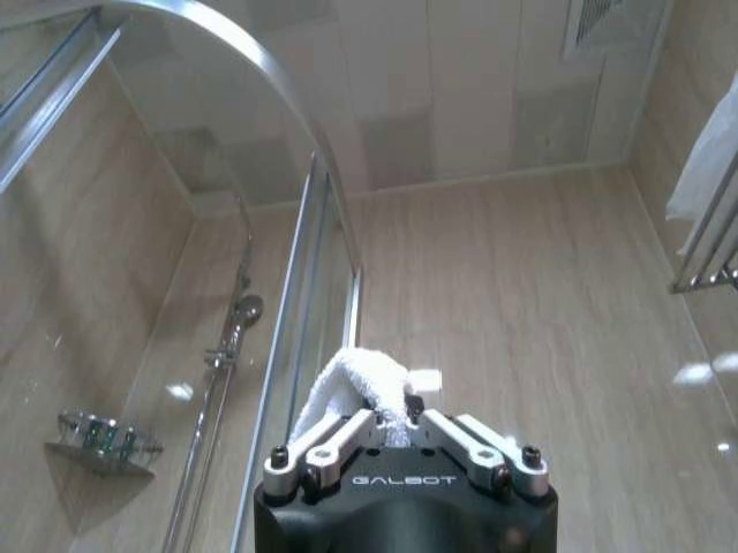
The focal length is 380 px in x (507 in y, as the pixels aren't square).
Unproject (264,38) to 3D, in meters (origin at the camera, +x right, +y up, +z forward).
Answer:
(-0.390, 0.659, 1.356)

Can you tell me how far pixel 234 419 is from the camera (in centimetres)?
130.9

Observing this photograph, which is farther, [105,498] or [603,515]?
[105,498]

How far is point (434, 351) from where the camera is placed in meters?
1.294

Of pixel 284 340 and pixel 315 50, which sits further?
pixel 315 50

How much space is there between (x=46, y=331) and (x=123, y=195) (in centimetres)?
47.6

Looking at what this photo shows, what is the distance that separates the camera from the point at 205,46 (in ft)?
4.371

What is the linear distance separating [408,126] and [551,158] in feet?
1.987

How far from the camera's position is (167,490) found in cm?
122.9

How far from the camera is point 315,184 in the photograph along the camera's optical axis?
1162 millimetres

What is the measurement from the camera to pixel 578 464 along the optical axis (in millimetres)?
1044

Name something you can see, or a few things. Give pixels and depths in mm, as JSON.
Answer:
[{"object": "white tuft", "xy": [352, 391], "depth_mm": 221}]

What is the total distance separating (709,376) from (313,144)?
50.05 inches

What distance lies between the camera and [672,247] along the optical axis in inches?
49.52

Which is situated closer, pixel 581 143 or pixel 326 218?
pixel 326 218

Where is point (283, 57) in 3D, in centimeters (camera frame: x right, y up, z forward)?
(-33.1, 62.4, 138.8)

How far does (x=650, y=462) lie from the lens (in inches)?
39.88

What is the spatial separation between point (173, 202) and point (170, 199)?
0.024 metres
